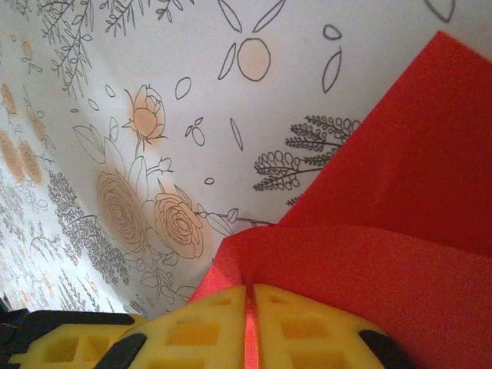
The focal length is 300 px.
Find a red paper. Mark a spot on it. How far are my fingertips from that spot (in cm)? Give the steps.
Where the fingertips would meet: at (252, 298), depth ~ 9.3 cm
Red paper: at (410, 176), depth ~ 5.5 cm
Forward = object depth - fingertip depth = 5.5 - 9.3 = -3.8 cm
Right of the fingertips ~ 2.9 cm
Down from the fingertips ~ -3.7 cm
Straight-line distance = sqrt(forward**2 + right**2 + down**2) = sqrt((-3.8)**2 + 2.9**2 + (-3.7)**2) = 6.0 cm
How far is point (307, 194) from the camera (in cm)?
6.8
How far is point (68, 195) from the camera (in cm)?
16.9
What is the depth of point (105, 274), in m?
0.173
